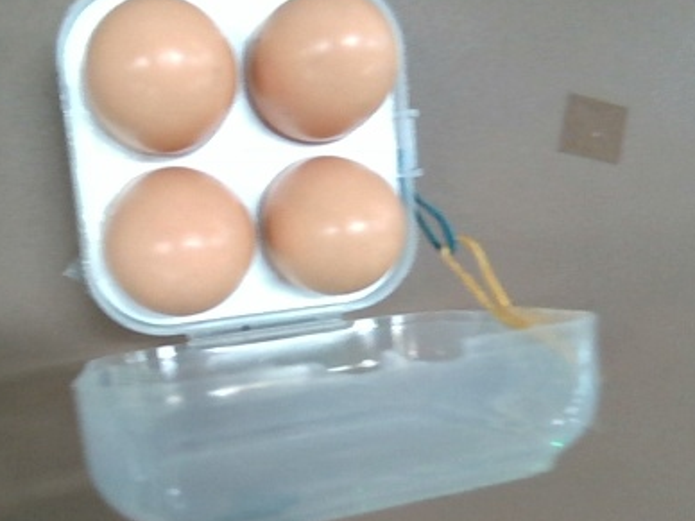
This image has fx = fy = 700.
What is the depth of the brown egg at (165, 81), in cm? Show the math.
Physical size ~ 4.0 cm
Edges: (104, 20), (214, 130)
Size in the image = sqrt((214 - 104)**2 + (130 - 20)**2) = 156 px
Depth = focal length * physical size / size in the image = 700 * 4.0 / 156 = 17.9 cm
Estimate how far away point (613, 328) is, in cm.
28.5
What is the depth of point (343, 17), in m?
0.179
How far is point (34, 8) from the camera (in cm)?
21.2
